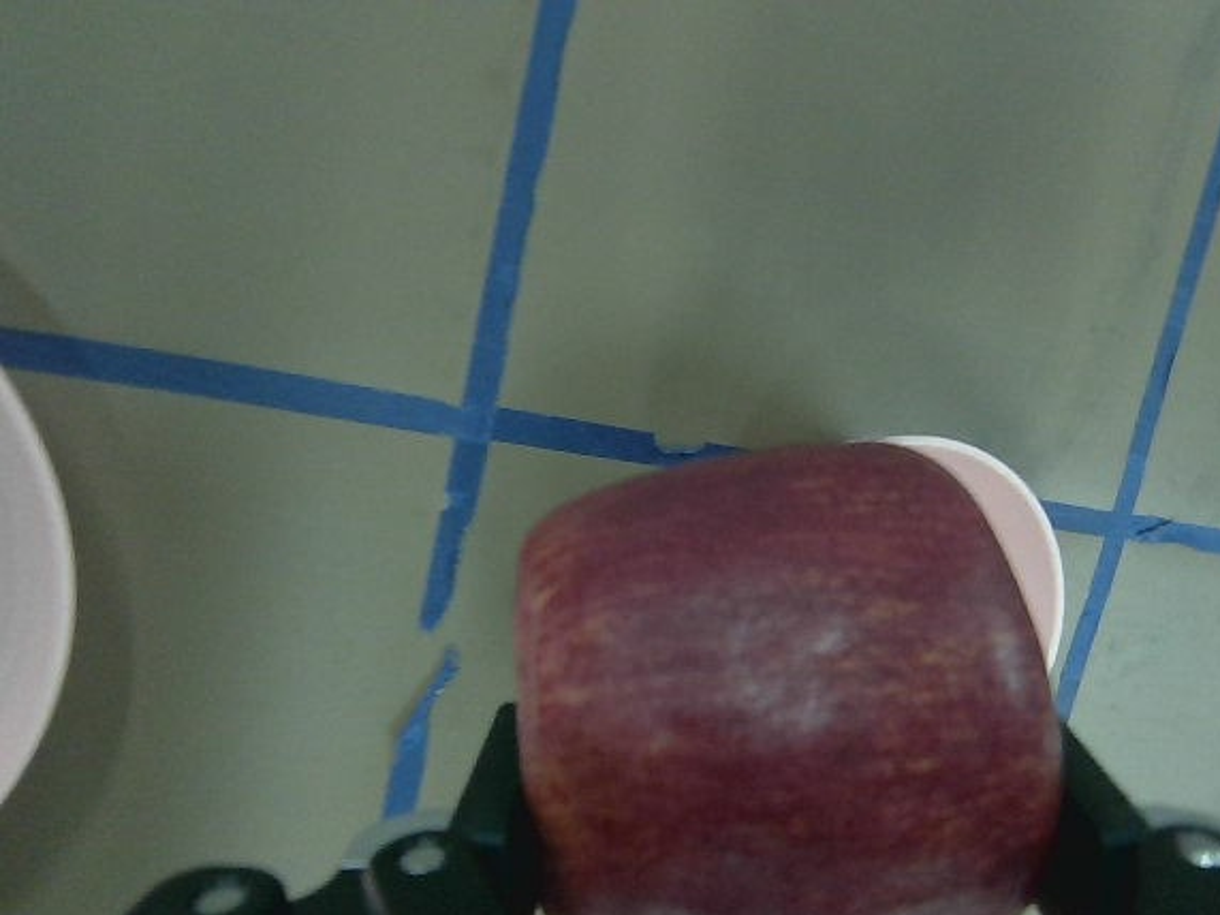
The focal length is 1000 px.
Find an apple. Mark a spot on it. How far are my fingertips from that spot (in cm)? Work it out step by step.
Where the fingertips would meet: pixel (772, 752), depth ≈ 15.9 cm
Apple: pixel (791, 725), depth ≈ 10.6 cm
Ahead = object depth - fingertip depth = 10.6 - 15.9 = -5.3 cm
Right of the fingertips ≈ -0.2 cm
Down from the fingertips ≈ -1.6 cm
Straight-line distance = √(ahead² + right² + down²) = √((-5.3)² + (-0.2)² + (-1.6)²) = 5.5 cm
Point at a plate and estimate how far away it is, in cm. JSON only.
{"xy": [35, 533], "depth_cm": 23.5}
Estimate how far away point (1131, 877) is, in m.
0.10
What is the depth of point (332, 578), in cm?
28.2
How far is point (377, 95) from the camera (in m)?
0.26
